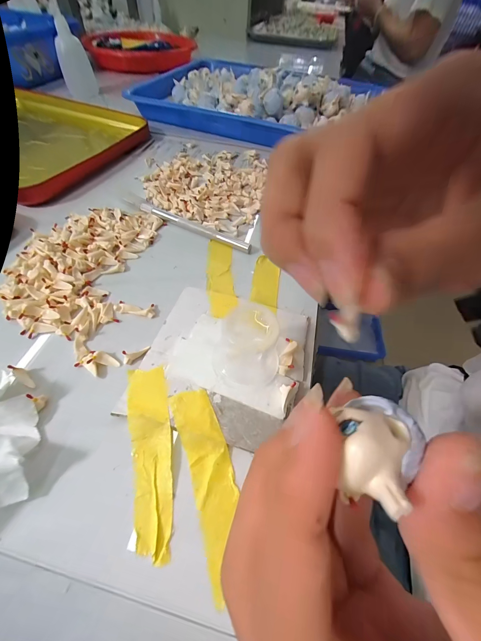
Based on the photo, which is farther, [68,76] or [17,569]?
[68,76]

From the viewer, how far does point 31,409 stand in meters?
0.13

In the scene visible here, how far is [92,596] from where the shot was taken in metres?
0.10

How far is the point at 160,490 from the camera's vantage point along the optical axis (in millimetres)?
119

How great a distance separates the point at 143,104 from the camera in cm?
34.6

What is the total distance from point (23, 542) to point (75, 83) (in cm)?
56.1

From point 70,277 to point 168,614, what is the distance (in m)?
0.18

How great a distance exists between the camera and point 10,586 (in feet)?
0.33

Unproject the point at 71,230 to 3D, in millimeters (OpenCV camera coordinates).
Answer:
(-133, -71, 207)

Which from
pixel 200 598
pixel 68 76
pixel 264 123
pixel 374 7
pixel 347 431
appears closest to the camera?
pixel 347 431

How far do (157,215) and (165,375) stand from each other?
0.15m

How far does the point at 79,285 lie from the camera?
182 mm

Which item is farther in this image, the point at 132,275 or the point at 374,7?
the point at 374,7

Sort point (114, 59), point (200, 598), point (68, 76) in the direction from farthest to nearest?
point (114, 59) → point (68, 76) → point (200, 598)

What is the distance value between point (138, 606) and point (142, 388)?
3.32 inches

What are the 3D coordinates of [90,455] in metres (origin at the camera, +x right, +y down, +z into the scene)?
(-0.073, 0.065, 0.127)

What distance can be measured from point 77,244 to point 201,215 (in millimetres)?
103

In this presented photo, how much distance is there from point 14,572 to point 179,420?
0.08 m

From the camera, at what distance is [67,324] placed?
0.529ft

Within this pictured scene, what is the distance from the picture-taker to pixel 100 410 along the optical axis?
0.14 meters

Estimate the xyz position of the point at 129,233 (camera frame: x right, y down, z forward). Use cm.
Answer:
(-9.2, -7.2, 21.7)

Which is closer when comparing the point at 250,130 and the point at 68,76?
the point at 250,130

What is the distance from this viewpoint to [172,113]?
1.108ft
